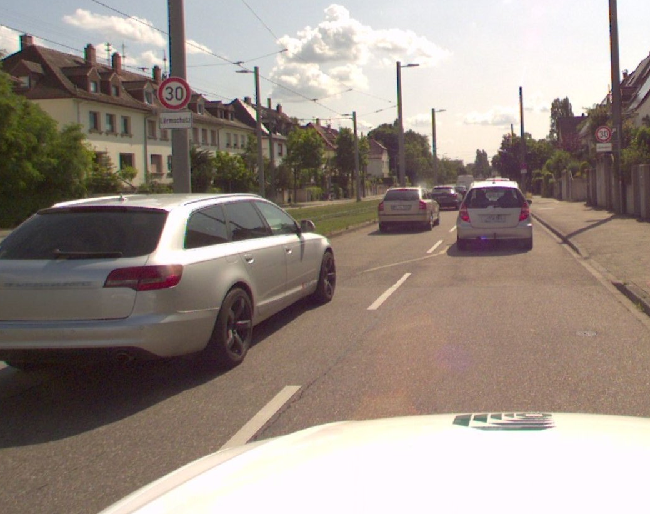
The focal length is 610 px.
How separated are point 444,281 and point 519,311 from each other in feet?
8.58

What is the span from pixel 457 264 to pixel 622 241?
451 cm

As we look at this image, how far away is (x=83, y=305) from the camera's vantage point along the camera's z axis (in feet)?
15.1

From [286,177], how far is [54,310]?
67116mm

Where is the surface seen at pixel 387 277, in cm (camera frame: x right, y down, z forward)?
(108, 33, 1006)

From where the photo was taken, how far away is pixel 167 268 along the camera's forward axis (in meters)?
4.76

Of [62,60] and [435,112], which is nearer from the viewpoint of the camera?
[62,60]

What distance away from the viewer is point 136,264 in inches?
183

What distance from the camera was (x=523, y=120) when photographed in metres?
56.5

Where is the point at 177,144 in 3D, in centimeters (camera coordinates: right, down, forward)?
(-1268, -1040, 6105)

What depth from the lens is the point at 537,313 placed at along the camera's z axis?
22.0ft

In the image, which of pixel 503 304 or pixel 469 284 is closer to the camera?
pixel 503 304

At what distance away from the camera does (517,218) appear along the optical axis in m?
12.6

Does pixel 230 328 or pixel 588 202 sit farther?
pixel 588 202

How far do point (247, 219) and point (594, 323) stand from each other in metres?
3.72

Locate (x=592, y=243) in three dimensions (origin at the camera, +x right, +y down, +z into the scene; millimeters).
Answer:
(5980, -215, 12683)

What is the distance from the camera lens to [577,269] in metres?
9.90

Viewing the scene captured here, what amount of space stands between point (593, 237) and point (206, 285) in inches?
450

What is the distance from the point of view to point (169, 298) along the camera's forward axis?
4.73m

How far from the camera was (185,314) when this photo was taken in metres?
4.98

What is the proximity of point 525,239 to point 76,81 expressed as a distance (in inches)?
1770

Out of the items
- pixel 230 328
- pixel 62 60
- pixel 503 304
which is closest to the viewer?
pixel 230 328

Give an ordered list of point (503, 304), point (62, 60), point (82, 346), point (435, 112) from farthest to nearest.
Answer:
point (435, 112) → point (62, 60) → point (503, 304) → point (82, 346)
